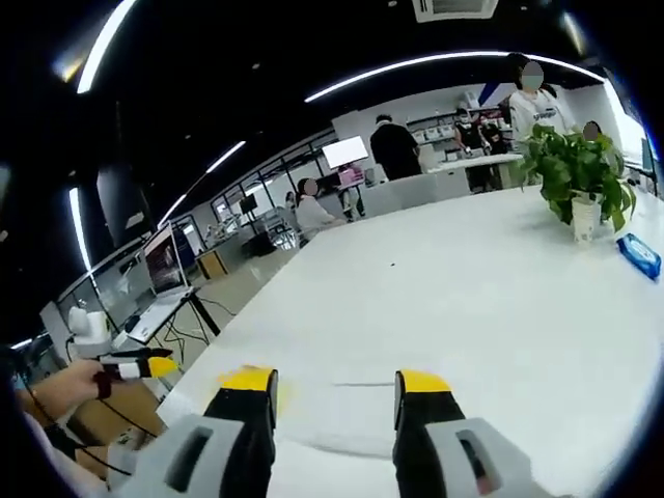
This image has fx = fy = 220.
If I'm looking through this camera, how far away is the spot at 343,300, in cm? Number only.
52.1
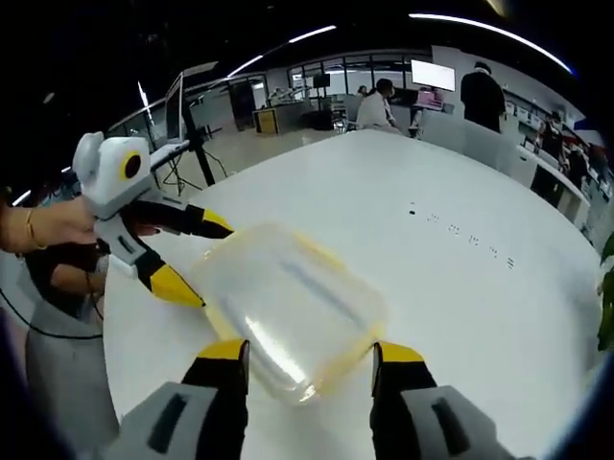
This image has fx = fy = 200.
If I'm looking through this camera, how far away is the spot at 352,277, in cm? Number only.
24.2
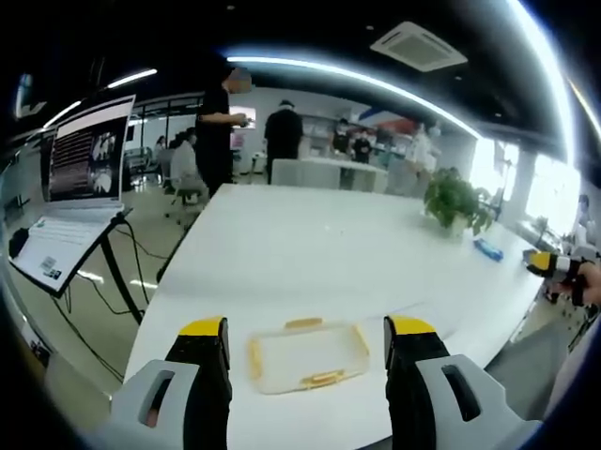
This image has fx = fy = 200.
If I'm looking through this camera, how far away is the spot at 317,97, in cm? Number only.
377.0
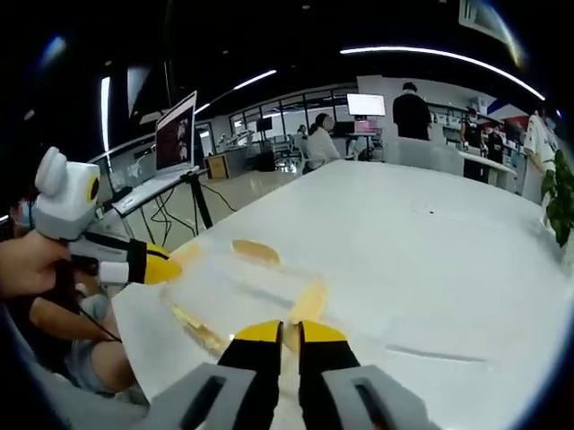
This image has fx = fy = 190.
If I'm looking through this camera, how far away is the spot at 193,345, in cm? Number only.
17.7
